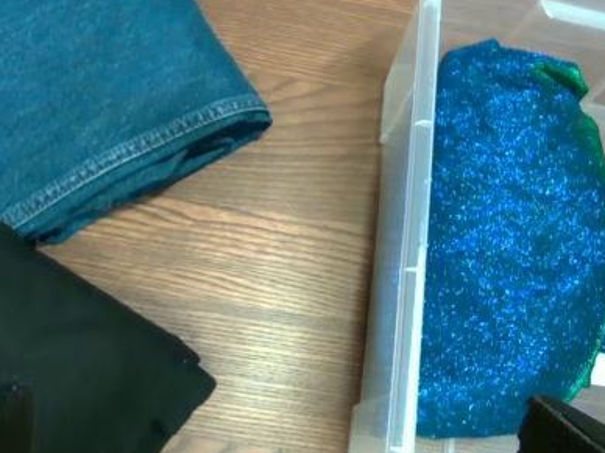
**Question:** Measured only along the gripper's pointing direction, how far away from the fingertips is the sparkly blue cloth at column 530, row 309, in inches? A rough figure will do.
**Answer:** Close to 7 in.

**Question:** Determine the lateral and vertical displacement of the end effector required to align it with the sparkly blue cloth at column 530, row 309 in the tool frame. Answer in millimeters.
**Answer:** It's 157 mm right and 105 mm down.

